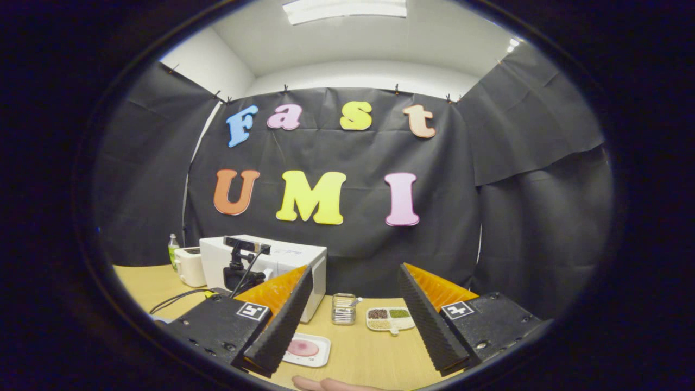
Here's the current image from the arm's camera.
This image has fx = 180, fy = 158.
- For this photo, is the surface at (347,129) or the surface at (332,265) closer to the camera?
A. the surface at (332,265) B. the surface at (347,129)
- A.
- Give me the direct distance from the surface at (228,140) to the surface at (358,284).
A. 1.33 m B. 2.89 m
- A.
- From where this photo was taken, how far away is the surface at (358,284)?
A. 0.81 m B. 1.77 m C. 0.37 m
- A.
- Distance of the surface at (361,103) from camera < 0.7 m?
A. No B. Yes
- A.
- what depth is the surface at (246,177) at
A. 0.90 m B. 0.31 m C. 0.53 m D. 1.53 m
- A.
- The surface at (404,79) — depth?
A. 0.37 m B. 1.19 m C. 0.81 m D. 0.55 m
- B.
